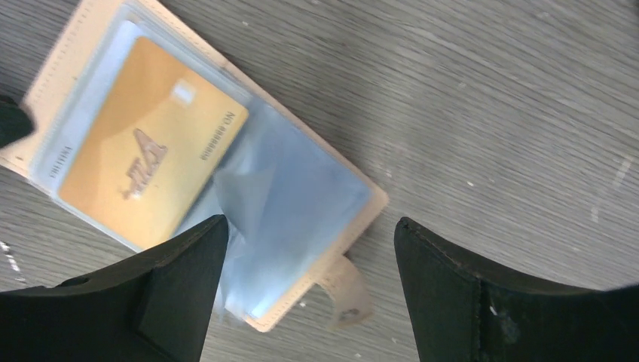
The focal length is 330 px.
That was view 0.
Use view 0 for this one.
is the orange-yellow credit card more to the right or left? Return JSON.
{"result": "left"}

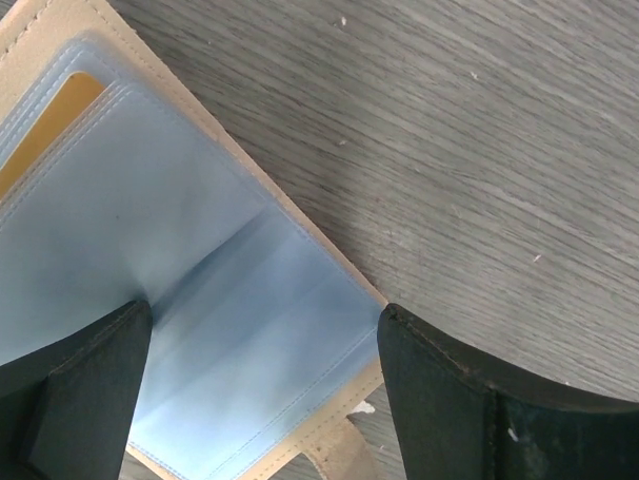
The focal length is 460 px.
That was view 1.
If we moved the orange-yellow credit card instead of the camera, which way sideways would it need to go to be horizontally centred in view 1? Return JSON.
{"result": "right"}

